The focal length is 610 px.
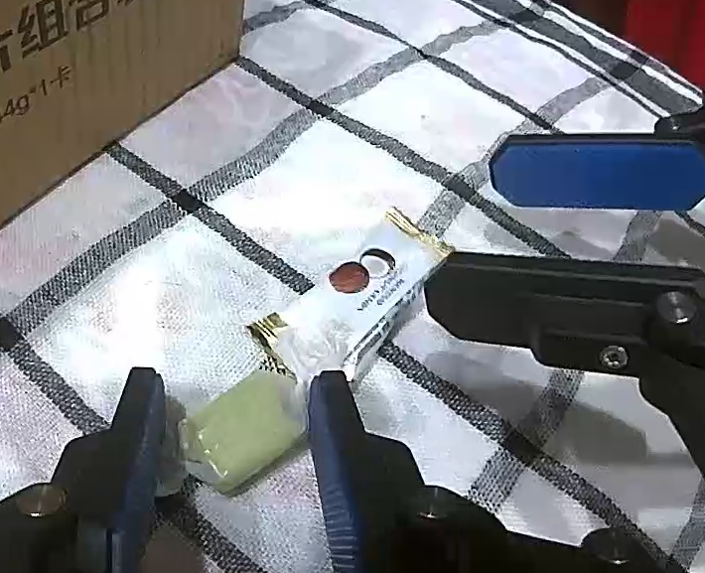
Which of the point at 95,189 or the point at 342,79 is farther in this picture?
the point at 342,79

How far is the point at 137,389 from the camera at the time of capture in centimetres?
10.9

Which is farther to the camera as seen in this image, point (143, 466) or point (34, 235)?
point (34, 235)

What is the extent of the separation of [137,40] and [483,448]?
0.449 feet

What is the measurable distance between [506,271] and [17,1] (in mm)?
113

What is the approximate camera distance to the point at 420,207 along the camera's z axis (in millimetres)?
178

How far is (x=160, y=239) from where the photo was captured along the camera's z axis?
0.153 metres

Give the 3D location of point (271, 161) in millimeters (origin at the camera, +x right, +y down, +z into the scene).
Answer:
(-24, -37, 177)

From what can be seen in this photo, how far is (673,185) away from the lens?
5.13 inches

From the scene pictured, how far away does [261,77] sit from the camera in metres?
0.200

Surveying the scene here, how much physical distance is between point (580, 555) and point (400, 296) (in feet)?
0.268

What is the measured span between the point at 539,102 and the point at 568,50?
0.179 ft

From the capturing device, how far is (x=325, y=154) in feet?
0.601

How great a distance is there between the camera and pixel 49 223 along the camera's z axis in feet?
0.487

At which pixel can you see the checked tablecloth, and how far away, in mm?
(443, 76), 220 mm

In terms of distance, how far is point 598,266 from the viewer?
0.103 metres

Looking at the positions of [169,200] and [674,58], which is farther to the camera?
[674,58]

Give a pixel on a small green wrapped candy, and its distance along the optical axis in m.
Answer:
[243,439], 0.117 m

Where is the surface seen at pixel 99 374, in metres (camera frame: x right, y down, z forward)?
(-0.056, 0.021, 0.128)
